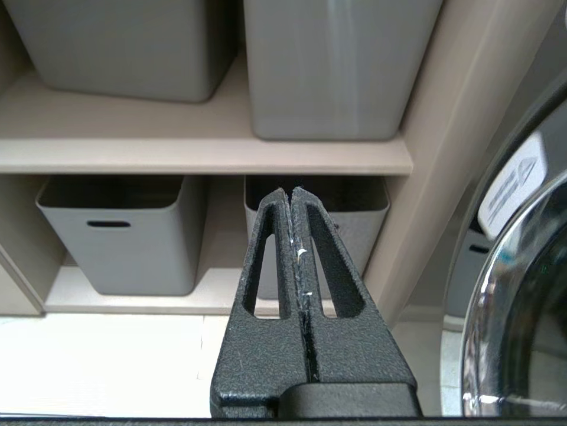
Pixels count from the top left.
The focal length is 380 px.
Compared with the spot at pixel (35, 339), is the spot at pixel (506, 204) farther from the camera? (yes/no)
no
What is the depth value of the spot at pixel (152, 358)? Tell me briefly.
About 80.5 centimetres from the camera.
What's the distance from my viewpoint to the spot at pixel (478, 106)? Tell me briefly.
Roughly 45.9 centimetres.
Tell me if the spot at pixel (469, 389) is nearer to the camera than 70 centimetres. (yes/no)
yes
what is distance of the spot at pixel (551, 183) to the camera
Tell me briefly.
31.1 centimetres from the camera.
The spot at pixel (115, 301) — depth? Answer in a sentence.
I'd say 85.9 centimetres.
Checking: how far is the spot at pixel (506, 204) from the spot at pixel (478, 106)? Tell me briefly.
Just about 14.8 centimetres.
